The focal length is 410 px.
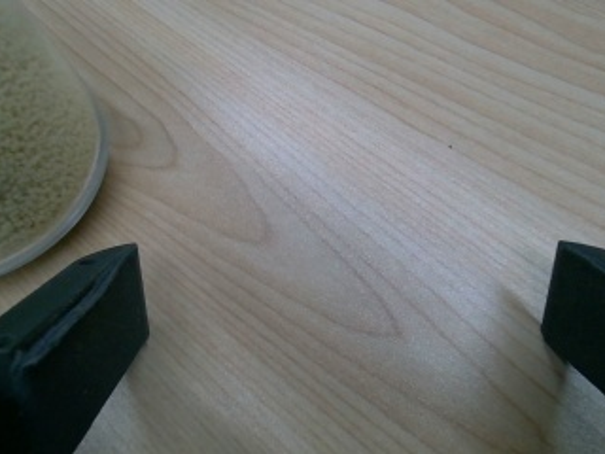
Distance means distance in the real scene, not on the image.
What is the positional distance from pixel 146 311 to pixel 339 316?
0.154 ft

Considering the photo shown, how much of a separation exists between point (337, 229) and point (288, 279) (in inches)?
0.79

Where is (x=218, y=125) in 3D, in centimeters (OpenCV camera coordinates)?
(-2.7, -3.3, 13.4)

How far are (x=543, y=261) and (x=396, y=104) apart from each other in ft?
0.22

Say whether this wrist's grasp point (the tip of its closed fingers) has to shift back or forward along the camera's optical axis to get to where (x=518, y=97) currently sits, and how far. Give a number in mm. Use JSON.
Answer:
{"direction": "forward", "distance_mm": 28}

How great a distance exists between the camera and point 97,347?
6.9cm

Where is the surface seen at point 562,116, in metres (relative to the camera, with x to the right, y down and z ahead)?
(0.087, -0.037, 0.136)

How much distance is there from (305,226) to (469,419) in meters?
0.06

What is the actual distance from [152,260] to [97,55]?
3.52 inches

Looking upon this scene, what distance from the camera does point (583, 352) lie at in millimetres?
77

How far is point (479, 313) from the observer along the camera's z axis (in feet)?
0.34

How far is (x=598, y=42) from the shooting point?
0.503 feet

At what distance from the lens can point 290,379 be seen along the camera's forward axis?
9.7 cm

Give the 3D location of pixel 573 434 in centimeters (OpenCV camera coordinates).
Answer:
(6.2, 4.7, 9.3)

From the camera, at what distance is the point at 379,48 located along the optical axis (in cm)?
15.2

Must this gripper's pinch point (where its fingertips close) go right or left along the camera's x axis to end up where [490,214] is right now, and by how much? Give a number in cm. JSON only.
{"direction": "right", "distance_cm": 4.5}

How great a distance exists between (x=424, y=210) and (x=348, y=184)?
0.92 inches

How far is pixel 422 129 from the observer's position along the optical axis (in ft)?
0.44

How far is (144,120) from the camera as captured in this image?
13.5 centimetres

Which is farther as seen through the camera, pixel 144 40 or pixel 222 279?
pixel 144 40

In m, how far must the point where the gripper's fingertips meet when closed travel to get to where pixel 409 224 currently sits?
0.02

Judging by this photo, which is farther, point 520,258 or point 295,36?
point 295,36

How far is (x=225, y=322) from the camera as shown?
0.339 ft

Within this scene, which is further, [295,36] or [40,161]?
[295,36]

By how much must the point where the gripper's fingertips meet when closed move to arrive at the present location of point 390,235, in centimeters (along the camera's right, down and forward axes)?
(1.6, -0.6, 0.3)
